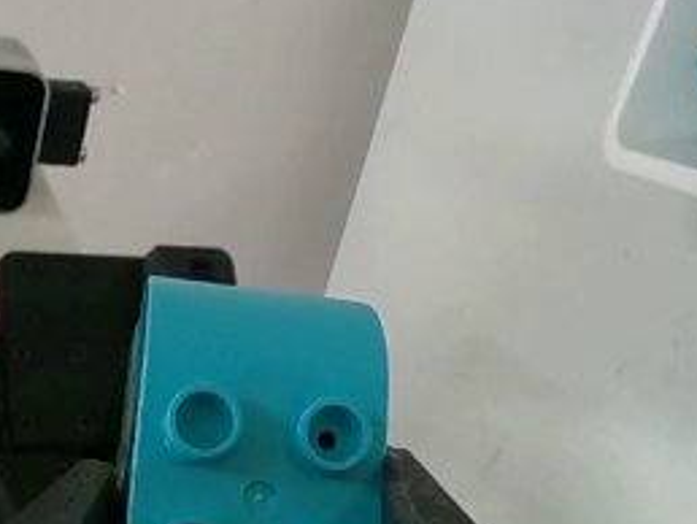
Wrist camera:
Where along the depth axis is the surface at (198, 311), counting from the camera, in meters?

0.135 meters

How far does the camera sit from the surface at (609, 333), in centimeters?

40.6 centimeters

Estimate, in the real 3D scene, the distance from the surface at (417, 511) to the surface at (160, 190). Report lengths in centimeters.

65.9 centimeters

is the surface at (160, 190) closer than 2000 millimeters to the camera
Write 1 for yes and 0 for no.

1

